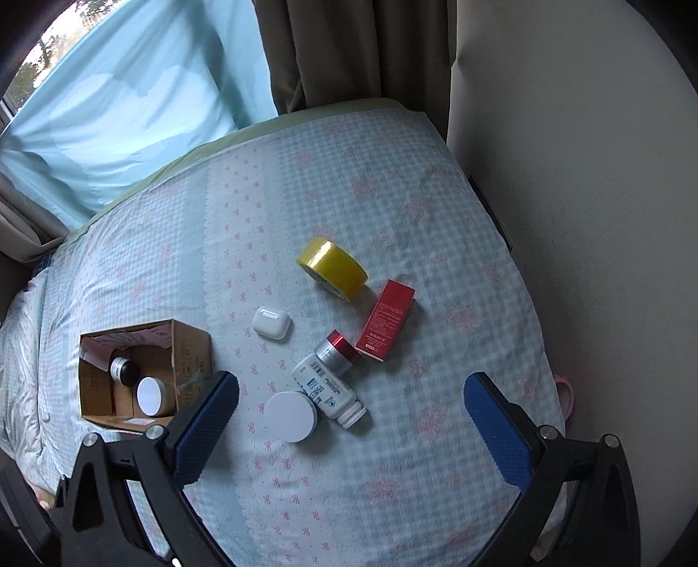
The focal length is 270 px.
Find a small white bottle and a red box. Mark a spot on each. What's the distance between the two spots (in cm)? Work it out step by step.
Small white bottle: at (330, 394), depth ~ 32.5 cm
Red box: at (388, 313), depth ~ 35.1 cm
Gap in the image plane ~ 12.7 cm
Depth gap = 35.1 - 32.5 = 2.6 cm
Distance = sqrt(gap in the image plane**2 + depth gap**2) = sqrt(12.7**2 + 2.6**2) = 13.0 cm
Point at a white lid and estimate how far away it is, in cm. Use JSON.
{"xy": [289, 412], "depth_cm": 31.7}
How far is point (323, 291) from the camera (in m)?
0.414
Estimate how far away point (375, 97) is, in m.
0.621
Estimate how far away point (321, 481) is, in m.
0.319
